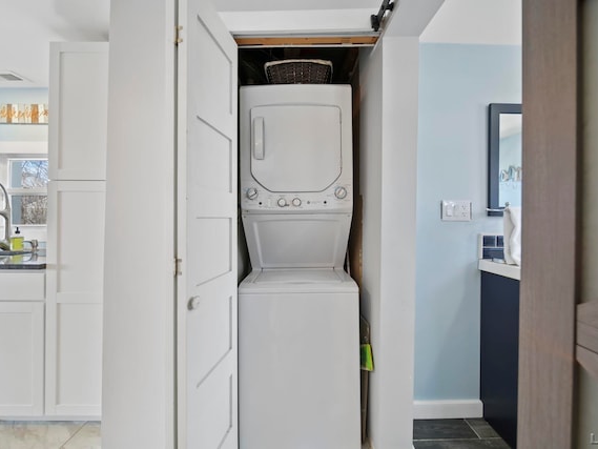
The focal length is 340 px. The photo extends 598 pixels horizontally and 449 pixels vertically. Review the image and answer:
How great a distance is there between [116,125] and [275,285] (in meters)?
1.06

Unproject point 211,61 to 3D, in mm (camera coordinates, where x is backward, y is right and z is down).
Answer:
(-1398, -359, -669)

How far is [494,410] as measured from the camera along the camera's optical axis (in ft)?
6.75

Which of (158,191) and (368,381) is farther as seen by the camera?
(368,381)

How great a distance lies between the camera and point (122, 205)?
1.17 metres

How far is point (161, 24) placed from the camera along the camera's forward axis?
1.14 m

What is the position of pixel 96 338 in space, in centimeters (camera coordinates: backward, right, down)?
(-194, -115, 65)

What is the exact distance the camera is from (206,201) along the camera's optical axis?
136cm

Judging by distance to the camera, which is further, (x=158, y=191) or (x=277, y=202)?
(x=277, y=202)

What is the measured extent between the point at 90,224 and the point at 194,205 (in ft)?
3.49

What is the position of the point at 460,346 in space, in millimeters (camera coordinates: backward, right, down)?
(-2207, 1052, 793)

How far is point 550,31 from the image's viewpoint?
508mm

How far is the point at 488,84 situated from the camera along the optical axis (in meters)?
2.20

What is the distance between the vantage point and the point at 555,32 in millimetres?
497

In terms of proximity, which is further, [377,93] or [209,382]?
[377,93]

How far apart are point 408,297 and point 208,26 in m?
1.49

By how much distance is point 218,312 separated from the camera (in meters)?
1.48

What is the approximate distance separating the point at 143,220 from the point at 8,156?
2663mm

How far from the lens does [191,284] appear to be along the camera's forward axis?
1208 mm

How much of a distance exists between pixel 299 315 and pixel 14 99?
3.00 m

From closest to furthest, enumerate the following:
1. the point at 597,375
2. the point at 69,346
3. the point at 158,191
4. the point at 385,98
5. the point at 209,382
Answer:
the point at 597,375, the point at 158,191, the point at 209,382, the point at 385,98, the point at 69,346

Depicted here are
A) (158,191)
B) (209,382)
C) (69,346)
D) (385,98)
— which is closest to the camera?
(158,191)

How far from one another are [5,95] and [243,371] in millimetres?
3025
